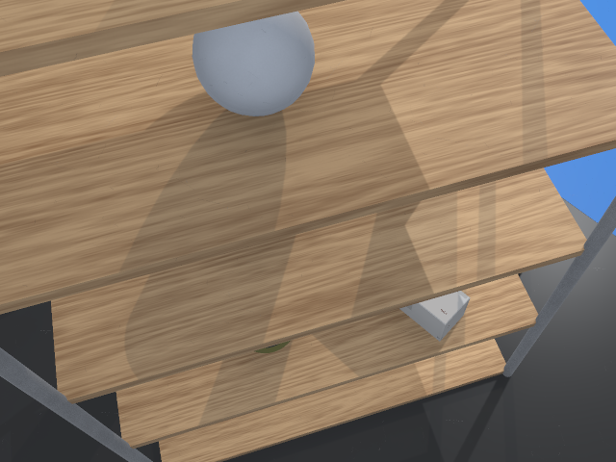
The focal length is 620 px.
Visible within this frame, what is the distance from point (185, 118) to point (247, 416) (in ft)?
1.540

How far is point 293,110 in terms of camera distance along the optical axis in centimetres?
39.7

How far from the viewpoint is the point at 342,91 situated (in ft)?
1.324

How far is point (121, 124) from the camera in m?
0.398

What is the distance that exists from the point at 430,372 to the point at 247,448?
242 millimetres

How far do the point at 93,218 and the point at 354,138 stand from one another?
16.1 centimetres

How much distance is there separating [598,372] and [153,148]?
2.115 feet

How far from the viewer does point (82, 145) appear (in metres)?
0.391

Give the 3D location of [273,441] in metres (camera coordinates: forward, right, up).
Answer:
(0.744, -0.041, -0.251)

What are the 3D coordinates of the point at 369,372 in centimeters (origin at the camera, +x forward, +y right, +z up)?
(62.2, 6.1, -14.2)

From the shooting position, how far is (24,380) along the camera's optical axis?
0.408 m

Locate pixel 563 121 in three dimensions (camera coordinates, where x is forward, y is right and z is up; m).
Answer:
(0.381, 0.159, 0.068)

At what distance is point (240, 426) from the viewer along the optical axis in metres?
0.756

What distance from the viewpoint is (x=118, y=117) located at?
40.2 centimetres

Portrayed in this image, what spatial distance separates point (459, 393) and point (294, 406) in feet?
0.678

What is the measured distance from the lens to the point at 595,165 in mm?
1714

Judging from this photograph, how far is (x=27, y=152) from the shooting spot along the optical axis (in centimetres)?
39.1
